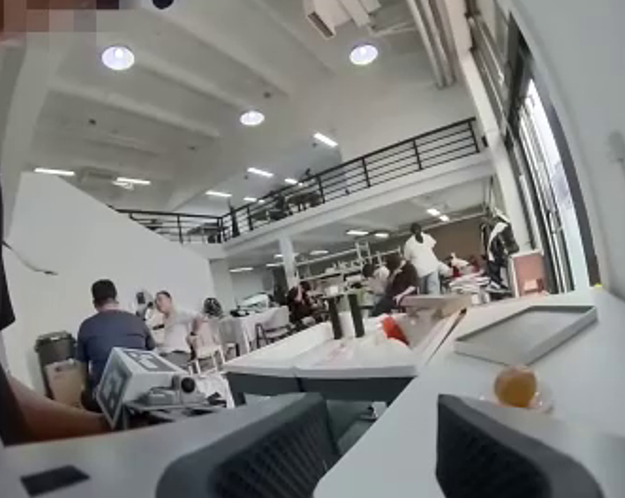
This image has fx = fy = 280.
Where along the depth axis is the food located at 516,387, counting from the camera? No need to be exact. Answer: 35 centimeters
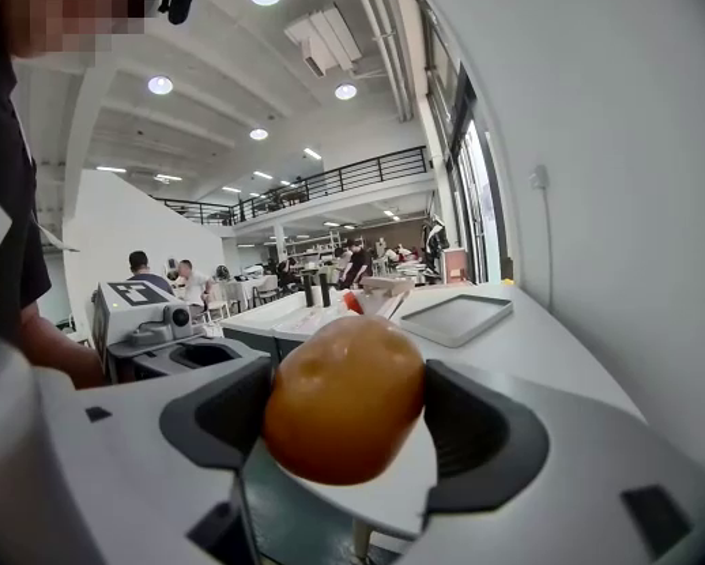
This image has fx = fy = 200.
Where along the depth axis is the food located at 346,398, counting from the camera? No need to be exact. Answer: 7 centimeters
